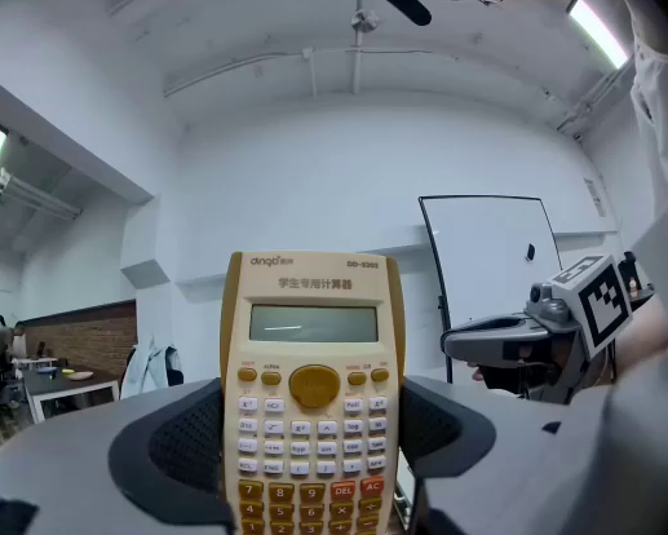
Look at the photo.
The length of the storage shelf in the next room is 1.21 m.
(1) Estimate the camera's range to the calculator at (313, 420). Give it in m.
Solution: It's about 0.061 metres away.
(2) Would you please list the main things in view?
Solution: Calculator, gripper jaws, whiteboard, another gripper with a black-and-white marker, table, draped light-coloured cloth
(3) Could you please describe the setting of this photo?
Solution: It is an indoor room with white walls, a high white ceiling with exposed pipes, and a section of brick wall on the left.
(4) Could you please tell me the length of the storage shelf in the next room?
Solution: 1.21 m
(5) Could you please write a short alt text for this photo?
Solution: A gripper holds a cream and gold calculator upright in a white-walled room.
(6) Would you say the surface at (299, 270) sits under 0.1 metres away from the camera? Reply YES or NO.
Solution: YES
